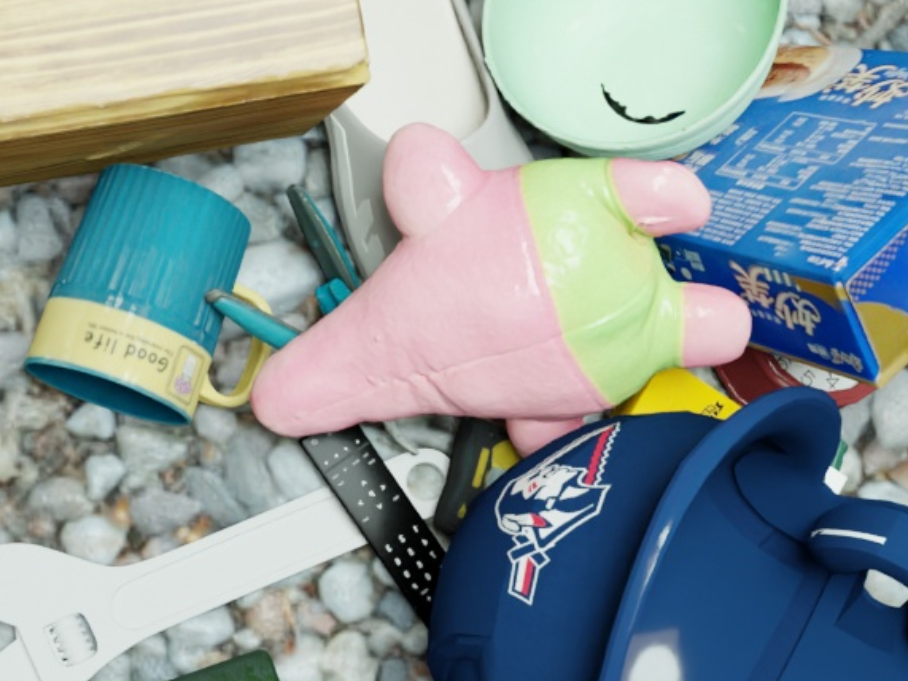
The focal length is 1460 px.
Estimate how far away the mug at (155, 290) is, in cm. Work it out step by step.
Edges: (201, 185), (117, 412)
Physical size across the view ≈ 12.1 cm
Size in the image = sqrt((201 - 117)^2 + (412 - 185)^2) = 242 px
Distance = focal length * physical size / size in the image = 1460 * 12.1 / 242 = 73.0 cm
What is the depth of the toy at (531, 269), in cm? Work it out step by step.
Edges: (307, 329), (737, 354)
Physical size across the view ≈ 20.2 cm
Size in the image = sqrt((737 - 307)^2 + (354 - 329)^2) = 431 px
Distance = focal length * physical size / size in the image = 1460 * 20.2 / 431 = 68.4 cm
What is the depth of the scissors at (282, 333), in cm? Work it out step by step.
Edges: (295, 185), (324, 467)
Physical size across the view ≈ 14.3 cm
Size in the image = sqrt((324 - 295)^2 + (467 - 185)^2) = 283 px
Distance = focal length * physical size / size in the image = 1460 * 14.3 / 283 = 73.8 cm
